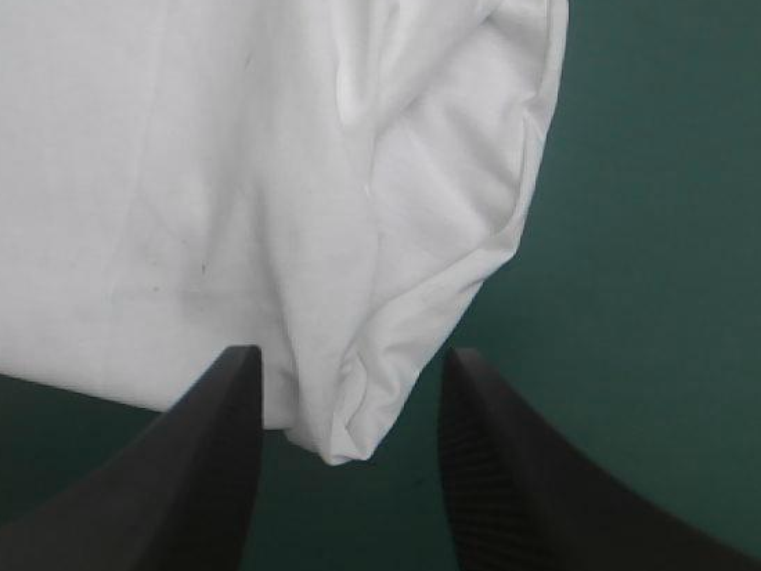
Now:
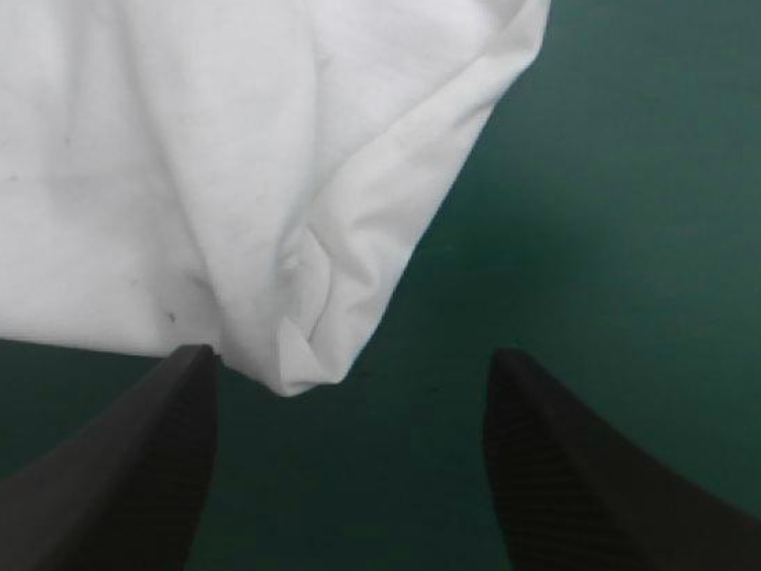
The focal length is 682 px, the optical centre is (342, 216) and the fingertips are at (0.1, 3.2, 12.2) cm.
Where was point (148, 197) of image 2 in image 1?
[256, 313]
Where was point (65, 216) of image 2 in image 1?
[191, 320]
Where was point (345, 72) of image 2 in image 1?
[391, 246]
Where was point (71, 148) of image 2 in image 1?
[204, 273]
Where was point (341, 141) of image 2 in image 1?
[382, 291]
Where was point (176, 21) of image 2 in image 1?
[298, 205]
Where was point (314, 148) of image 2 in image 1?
[370, 294]
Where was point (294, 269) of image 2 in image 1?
[348, 373]
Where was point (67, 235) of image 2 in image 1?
[190, 333]
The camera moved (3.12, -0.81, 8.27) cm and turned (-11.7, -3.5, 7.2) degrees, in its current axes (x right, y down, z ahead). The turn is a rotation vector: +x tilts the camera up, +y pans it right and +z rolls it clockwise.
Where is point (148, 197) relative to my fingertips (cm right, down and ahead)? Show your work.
Same point in image 1: (256, 313)
Lens distortion: small
Without the rotation = (256, 313) rotated by (11.7, 3.5, -7.2) degrees = (303, 180)
Disparity in x = 303 − 148 = 155 px
Pixels from centre = 303 − 342 = -39 px
Depth = (focal length × move right − pixels from centre × move ahead) ÷ disparity = (682 × 3.12 − (-39) × 8.27) ÷ 155 = (2127.84 − (-322.53)) ÷ 155 = 2450.37 ÷ 155 = 15.8 cm
Right of the camera = (x − centre x) × depth ÷ focal length = (148 − 342) × 15.8 ÷ 682 = -4.5 cm
Down from the camera = (y − centre y) × depth ÷ focal length = (197 − 216) × 15.8 ÷ 682 = -0.4 cm
From the fingertips = (right, down, depth) − fingertips = (-4.5, -0.4, 15.8) − (0.1, 3.2, 12.2) = (-4.6, -3.6, 3.6) cm
Would closing now pinch that exact spot? no
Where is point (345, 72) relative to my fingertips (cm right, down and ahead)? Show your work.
Same point in image 1: (391, 246)
Lens distortion: small
Without the rotation = (391, 246) rotated by (11.7, 3.5, -7.2) degrees = (429, 97)
Disparity in x = 429 − 345 = 84 px
Pixels from centre = 429 − 342 = 87 px
Depth = (focal length × move right − pixels from centre × move ahead) ÷ disparity = (682 × 3.12 − 87 × 8.27) ÷ 84 = (2127.84 − 719.49) ÷ 84 = 1408.35 ÷ 84 = 16.8 cm
Right of the camera = (x − centre x) × depth ÷ focal length = (345 − 342) × 16.8 ÷ 682 = 0.1 cm
Down from the camera = (y − centre y) × depth ÷ focal length = (72 − 216) × 16.8 ÷ 682 = -3.5 cm
From the fingertips = (right, down, depth) − fingertips = (0.1, -3.5, 16.8) − (0.1, 3.2, 12.2) = (0.0, -6.7, 4.6) cm
Would closing now pinch that exact spot? no
